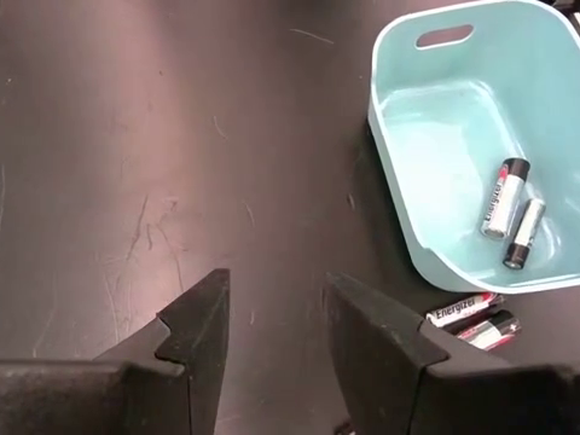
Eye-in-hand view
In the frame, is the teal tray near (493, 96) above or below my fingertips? above
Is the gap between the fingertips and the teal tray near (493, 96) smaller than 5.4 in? nope
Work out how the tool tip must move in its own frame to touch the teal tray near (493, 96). 6.2 in right, 1.8 in up, 6.9 in forward
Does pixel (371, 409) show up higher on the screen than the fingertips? nope
